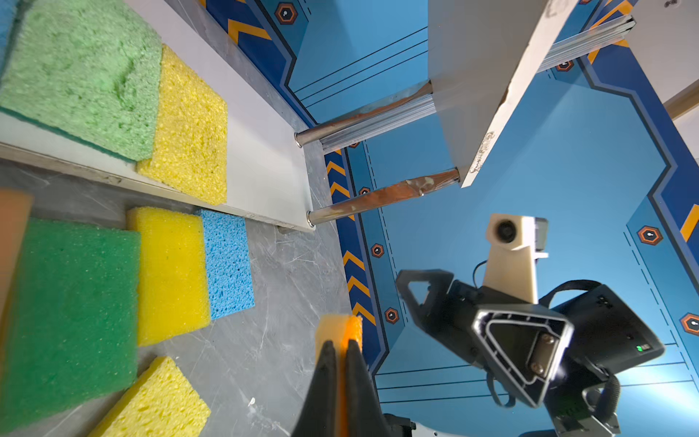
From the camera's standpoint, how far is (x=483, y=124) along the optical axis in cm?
22.8

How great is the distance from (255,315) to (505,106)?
0.374 meters

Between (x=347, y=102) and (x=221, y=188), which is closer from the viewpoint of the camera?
(x=221, y=188)

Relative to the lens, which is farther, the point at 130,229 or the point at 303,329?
the point at 303,329

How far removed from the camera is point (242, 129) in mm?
330

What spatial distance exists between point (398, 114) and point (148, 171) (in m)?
0.810

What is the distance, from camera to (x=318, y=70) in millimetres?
646

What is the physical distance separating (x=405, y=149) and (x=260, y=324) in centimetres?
70.6

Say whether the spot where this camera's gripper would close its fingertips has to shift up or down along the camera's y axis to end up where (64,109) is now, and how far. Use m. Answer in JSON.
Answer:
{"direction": "up", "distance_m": 0.107}

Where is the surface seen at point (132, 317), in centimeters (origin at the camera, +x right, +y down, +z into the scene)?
(-16.9, 7.8, 19.9)

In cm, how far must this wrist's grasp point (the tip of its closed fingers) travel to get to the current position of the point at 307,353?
42.5

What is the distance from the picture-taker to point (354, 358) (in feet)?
0.265

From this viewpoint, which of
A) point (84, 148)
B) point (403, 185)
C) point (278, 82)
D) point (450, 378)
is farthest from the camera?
point (450, 378)

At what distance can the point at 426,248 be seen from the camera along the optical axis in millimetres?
784

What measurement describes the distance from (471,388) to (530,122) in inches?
29.33

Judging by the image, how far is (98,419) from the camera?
182mm

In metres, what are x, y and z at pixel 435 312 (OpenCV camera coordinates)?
(0.099, 0.095, 0.255)

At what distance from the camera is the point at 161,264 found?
0.760ft

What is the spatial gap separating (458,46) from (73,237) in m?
0.362

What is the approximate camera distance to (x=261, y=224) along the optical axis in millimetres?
430

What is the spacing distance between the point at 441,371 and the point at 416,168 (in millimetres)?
589

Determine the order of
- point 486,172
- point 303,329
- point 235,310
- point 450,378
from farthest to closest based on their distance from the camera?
point 486,172 → point 450,378 → point 303,329 → point 235,310

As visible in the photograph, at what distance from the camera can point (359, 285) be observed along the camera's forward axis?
833mm

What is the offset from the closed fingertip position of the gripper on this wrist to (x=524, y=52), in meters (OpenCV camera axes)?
(0.106, -0.137, 0.046)

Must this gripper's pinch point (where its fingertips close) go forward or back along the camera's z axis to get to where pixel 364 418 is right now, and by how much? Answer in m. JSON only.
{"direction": "back", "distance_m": 0.034}

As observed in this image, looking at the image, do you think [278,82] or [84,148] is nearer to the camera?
[84,148]

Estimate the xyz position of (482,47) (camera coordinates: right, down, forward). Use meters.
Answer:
(0.111, -0.122, 0.191)
